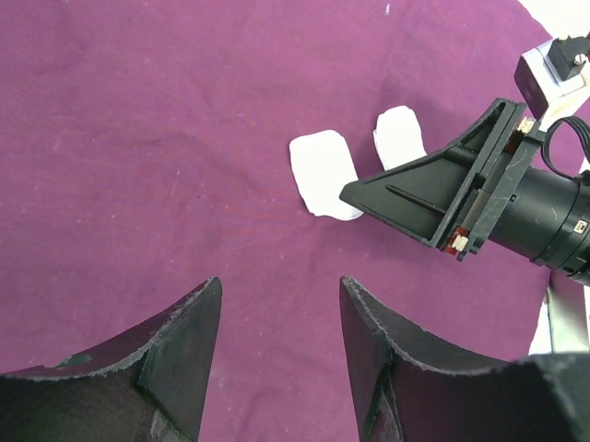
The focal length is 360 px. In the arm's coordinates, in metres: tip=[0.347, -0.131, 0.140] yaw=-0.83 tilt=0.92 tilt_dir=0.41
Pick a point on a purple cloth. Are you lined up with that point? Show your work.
Purple cloth: at (152, 114)
Going straight down, the gripper lands at: (221, 258)
Gap right in the picture ≈ -0.048 m
Gap up in the picture ≈ 0.098 m
Picture right, in the arm's axes = (cos(yaw), sin(yaw)) = (cos(-0.83), sin(-0.83)) = (0.675, -0.738)
Picture up, in the arm's axes = (-sin(yaw), cos(yaw)) = (0.738, 0.675)
Move = gap right * picture right + gap up * picture up = -0.048 * (0.675, -0.738) + 0.098 * (0.738, 0.675) = (0.040, 0.102) m
Goal = tip + move = (0.347, -0.131) + (0.040, 0.102) = (0.387, -0.029) m
Length of the move = sqrt(0.040^2 + 0.102^2) = 0.110 m
Lined up (within 0.02 m)? 0.110 >= 0.02, so no
